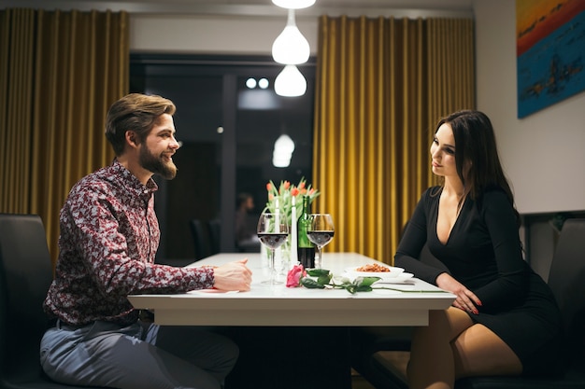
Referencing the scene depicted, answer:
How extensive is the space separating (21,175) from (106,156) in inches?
25.0

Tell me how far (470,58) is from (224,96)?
199cm

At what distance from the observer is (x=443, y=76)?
4625mm

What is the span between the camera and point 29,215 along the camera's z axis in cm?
183

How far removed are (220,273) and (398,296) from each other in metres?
0.45

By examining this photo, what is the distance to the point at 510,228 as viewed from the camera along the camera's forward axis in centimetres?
186

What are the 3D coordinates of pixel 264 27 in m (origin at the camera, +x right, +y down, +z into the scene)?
(-0.22, -1.32, 4.65)

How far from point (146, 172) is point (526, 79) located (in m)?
2.66

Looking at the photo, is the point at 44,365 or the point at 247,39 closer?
the point at 44,365

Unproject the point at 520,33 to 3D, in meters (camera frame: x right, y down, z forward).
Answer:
(1.41, -1.00, 3.66)

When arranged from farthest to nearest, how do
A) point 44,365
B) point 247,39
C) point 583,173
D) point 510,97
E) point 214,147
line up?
point 214,147, point 247,39, point 510,97, point 583,173, point 44,365

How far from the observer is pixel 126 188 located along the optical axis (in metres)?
1.69

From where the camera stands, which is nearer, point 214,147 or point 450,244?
point 450,244

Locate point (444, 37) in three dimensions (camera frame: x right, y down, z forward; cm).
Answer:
(119, -124, 464)

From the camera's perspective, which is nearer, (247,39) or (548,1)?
(548,1)

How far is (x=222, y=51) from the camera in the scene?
184 inches

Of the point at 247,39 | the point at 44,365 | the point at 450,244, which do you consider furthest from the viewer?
the point at 247,39

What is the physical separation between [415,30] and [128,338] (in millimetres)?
3859

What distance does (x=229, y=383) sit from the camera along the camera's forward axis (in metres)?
1.96

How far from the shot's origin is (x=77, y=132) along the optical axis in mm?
4523

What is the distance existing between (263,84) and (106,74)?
4.27 feet

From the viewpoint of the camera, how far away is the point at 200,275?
1.47 meters

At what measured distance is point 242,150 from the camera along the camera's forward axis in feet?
18.3
